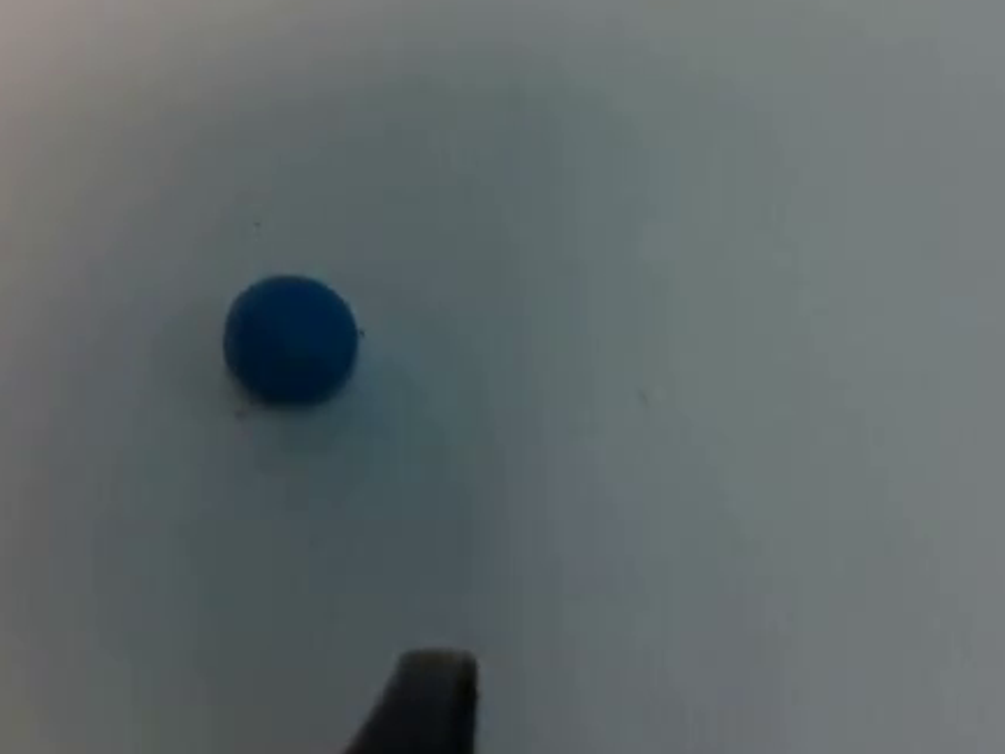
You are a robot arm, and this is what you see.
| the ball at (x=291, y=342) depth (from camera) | 44.7 cm. |
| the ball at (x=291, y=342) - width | 4.3 cm. |
